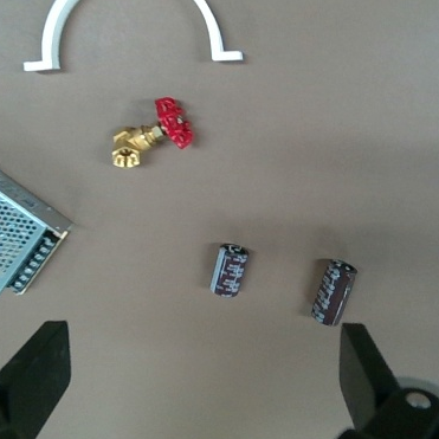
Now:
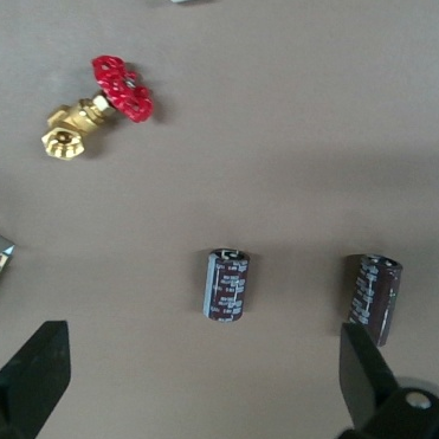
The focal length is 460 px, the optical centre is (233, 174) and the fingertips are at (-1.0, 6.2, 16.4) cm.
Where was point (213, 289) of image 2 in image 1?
[220, 273]
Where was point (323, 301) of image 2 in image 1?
[297, 289]
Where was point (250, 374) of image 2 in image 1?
[238, 337]
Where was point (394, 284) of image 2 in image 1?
[349, 283]
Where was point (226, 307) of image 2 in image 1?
[228, 286]
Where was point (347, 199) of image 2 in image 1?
[324, 217]
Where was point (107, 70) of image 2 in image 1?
[165, 110]
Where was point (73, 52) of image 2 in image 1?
[136, 87]
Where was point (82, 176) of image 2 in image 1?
[132, 180]
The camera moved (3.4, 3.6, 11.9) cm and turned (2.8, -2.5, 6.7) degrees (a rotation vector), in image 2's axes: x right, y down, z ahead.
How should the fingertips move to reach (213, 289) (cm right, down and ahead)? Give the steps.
In image 1: (220, 273)
Lens distortion: small
Corrected for the turn = (220, 273) rotated by (-2.8, 2.5, -6.7) degrees = (253, 296)
Shift in x = 253 − 213 = 40 px
Pixels from centre = 253 − 233 = 20 px
Depth = (focal length × move right − pixels from centre × move ahead) ÷ shift = (460 × 3.4 − 20 × 11.9) ÷ 40 = (1564 − 238) ÷ 40 = 1326 ÷ 40 = 33.1 cm
Right of the camera = (x − centre x) × depth ÷ focal length = (213 − 233) × 33.1 ÷ 460 = -1.4 cm
Down from the camera = (y − centre y) × depth ÷ focal length = (289 − 174) × 33.1 ÷ 460 = 8.3 cm
From the fingertips = (right, down, depth) − fingertips = (-1.4, 8.3, 33.1) − (-1.0, 6.2, 16.4) = (-0.4, 2.1, 16.7) cm
Is that point where the fingertips would close? no
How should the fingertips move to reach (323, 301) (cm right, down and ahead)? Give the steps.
In image 1: (297, 289)
Lens distortion: small, but the shift is too small to rely on once the turn is undone
Depth by eye ≈ 35.8 cm
Right of the camera = (x − centre x) × depth ÷ focal length = (323 − 233) × 35.8 ÷ 460 = 7.0 cm
Down from the camera = (y − centre y) × depth ÷ focal length = (301 − 174) × 35.8 ÷ 460 = 9.9 cm
From the fingertips = (right, down, depth) − fingertips = (7.0, 9.9, 35.8) − (-1.0, 6.2, 16.4) = (8.0, 3.7, 19.4) cm
Is that point where the fingertips would close? no
